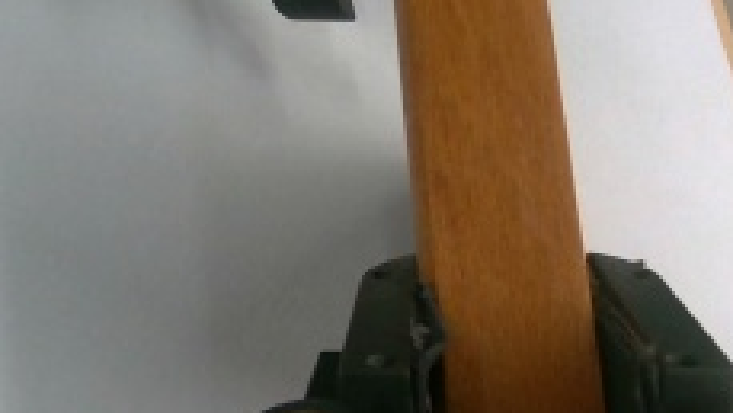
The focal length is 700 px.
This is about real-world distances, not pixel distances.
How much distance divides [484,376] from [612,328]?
0.017 metres

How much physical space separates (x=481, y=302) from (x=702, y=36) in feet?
1.336

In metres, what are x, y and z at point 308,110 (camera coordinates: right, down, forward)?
(-0.019, -0.032, 0.248)

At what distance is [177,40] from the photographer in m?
0.230

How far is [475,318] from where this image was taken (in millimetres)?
88

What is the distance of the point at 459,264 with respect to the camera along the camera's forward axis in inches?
3.56

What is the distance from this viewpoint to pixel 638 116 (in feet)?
1.173

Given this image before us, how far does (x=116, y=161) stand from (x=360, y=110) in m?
0.089

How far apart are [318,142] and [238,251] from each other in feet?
0.168

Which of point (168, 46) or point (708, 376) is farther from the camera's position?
point (168, 46)

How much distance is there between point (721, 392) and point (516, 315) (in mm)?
27

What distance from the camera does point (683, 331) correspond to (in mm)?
79

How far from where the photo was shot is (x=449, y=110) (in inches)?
3.81

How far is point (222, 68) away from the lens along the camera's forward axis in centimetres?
23.5

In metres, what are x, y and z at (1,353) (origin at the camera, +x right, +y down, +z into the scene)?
(-0.087, 0.036, 0.176)

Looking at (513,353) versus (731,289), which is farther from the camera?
(731,289)

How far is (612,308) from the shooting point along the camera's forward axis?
0.288ft

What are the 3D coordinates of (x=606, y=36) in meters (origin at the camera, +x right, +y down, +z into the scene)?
(0.127, -0.089, 0.364)

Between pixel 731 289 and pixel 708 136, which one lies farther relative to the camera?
pixel 708 136

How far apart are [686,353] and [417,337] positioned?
0.032 m

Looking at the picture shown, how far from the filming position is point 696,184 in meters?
0.371

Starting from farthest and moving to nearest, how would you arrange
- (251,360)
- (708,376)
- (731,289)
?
(731,289) > (251,360) > (708,376)

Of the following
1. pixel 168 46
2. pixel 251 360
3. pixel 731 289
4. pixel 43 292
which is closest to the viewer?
pixel 43 292
